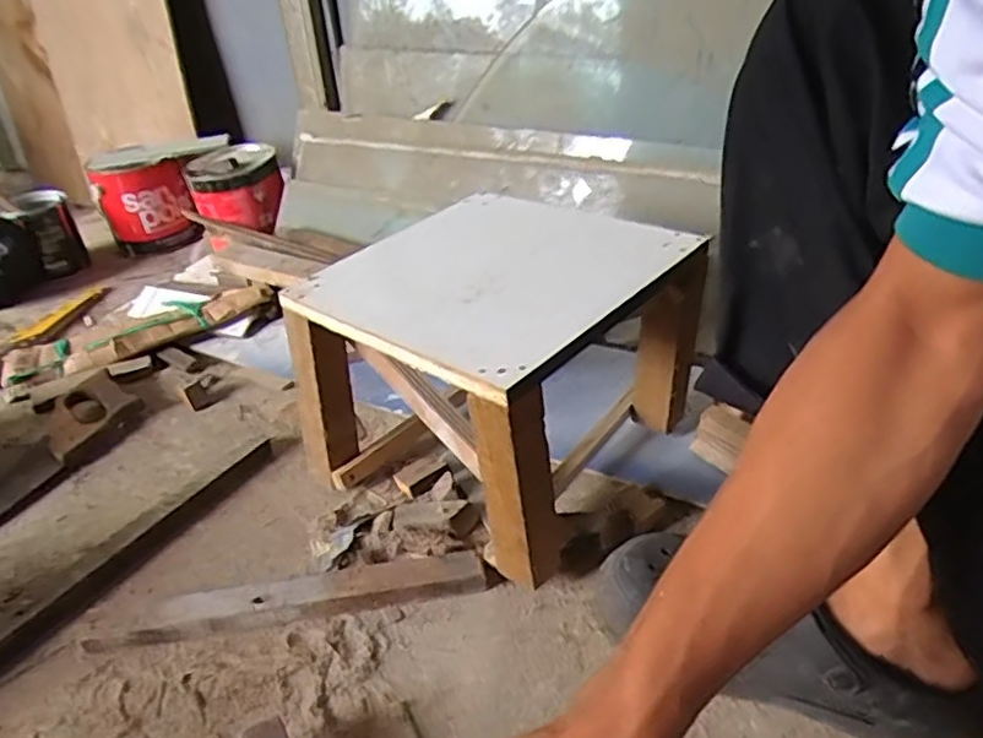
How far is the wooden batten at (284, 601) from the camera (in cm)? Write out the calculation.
Edge pixels: (82, 642), (487, 578)
Actual size: about 36.1 cm
Size in the image = sqrt((487 - 82)^2 + (642 - 578)^2) = 410 px
Focal length: about 720 px
Distance = focal length * actual size / size in the image = 720 * 36.1 / 410 = 63.4 cm
